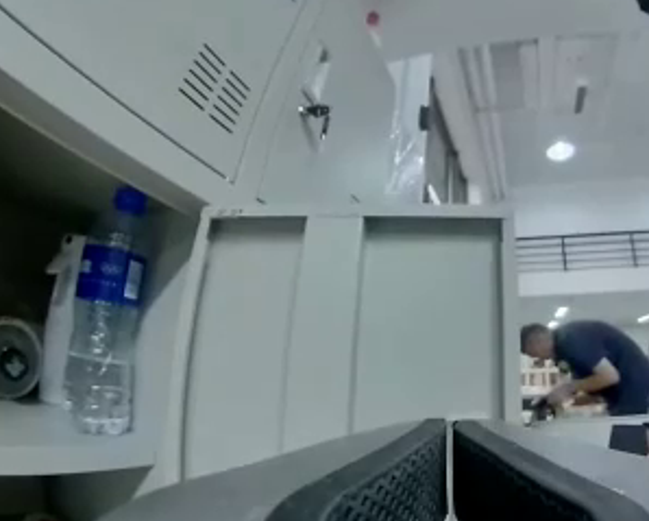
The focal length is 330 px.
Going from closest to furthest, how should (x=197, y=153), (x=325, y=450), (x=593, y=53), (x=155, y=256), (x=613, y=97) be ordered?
(x=325, y=450)
(x=197, y=153)
(x=155, y=256)
(x=593, y=53)
(x=613, y=97)

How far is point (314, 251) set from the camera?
10.77 inches

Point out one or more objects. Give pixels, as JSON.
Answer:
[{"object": "bottle", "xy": [103, 314]}]

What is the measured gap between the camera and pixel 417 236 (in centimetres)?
24.2

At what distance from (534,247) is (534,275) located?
56.3 cm

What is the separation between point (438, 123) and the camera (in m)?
4.443

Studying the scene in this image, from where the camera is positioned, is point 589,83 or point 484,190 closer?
point 589,83

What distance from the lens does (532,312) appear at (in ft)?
17.533

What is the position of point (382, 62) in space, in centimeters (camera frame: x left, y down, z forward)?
(-9.7, -41.5, 63.0)

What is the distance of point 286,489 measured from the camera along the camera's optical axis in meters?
0.071

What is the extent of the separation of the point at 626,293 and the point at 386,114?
6.349 metres

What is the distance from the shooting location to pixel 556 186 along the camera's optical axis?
16.944 ft

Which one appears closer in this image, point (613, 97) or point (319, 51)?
point (319, 51)

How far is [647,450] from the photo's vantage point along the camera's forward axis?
0.113 metres

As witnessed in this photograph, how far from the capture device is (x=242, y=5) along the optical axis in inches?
12.40

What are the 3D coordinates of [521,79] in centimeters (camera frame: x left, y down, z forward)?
(-248.5, -252.7, 357.5)

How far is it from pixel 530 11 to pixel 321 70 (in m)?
1.298

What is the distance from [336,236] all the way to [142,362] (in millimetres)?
229
